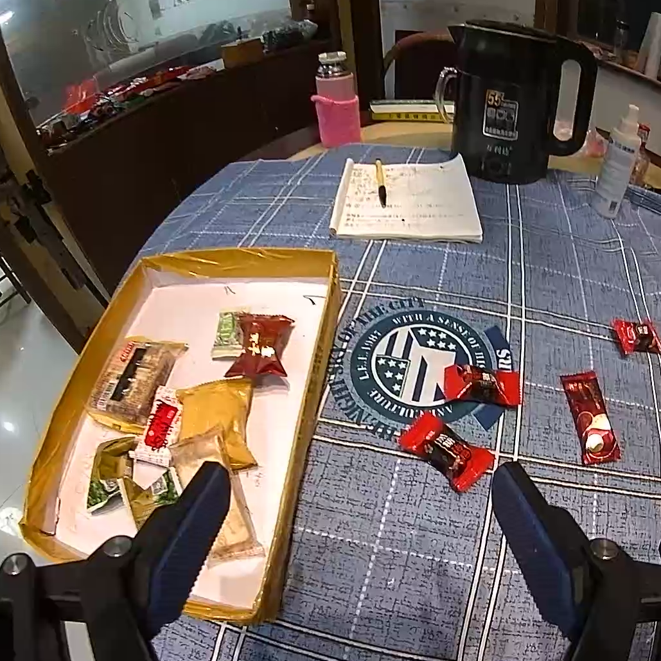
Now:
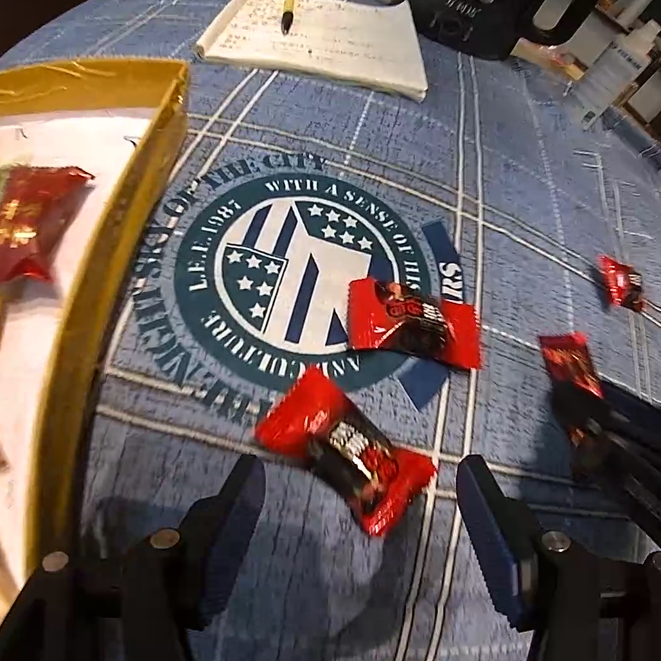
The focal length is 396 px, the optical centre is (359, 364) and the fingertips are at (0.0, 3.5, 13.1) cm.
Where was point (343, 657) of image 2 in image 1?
[444, 565]
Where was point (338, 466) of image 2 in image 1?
[441, 456]
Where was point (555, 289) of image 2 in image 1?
[580, 351]
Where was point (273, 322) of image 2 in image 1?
[405, 392]
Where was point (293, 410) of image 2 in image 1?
[417, 432]
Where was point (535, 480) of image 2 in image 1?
[562, 468]
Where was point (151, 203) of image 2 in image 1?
[332, 336]
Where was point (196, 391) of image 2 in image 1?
[368, 426]
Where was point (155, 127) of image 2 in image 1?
[329, 295]
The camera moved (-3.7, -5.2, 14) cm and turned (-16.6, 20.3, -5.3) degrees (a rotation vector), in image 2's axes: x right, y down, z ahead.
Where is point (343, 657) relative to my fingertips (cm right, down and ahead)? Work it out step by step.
In image 1: (444, 565)
Lens distortion: too large to triangulate
Estimated depth ≈ 12.2 cm
Right of the camera ≈ -0.6 cm
Down from the camera ≈ 11.3 cm
From the fingertips = (right, down, depth) - fingertips = (-0.6, 11.3, 12.2) - (0.0, 3.5, 13.1) = (-0.6, 7.8, -0.9) cm
Would closing now pinch that exact spot? no
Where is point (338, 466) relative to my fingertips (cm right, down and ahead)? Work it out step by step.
In image 1: (441, 456)
Lens distortion: small
With the camera's turn undone = (441, 456) rotated by (16.6, -20.3, 5.3) degrees = (295, 339)
Shift in y = 339 - 466 = -127 px
Pixels from centre = 339 - 364 = -25 px
Depth = (focal length * move down - pixels from centre * move ahead) / shift = (396 * (-5.2) - (-25) * 14) / (-127) = (-2059.2 - (-350)) / (-127) = -1709.2 / (-127) = 13.5 cm
Right of the camera = (x - centre x) * depth / focal length = (338 - 359) * 13.5 / 396 = -0.7 cm
Down from the camera = (y - centre y) * depth / focal length = (466 - 364) * 13.5 / 396 = 3.5 cm
From the fingertips = (right, down, depth) - fingertips = (-0.7, 3.5, 13.5) - (0.0, 3.5, 13.1) = (-0.7, 0.0, 0.4) cm
Would closing now pinch that exact spot? yes
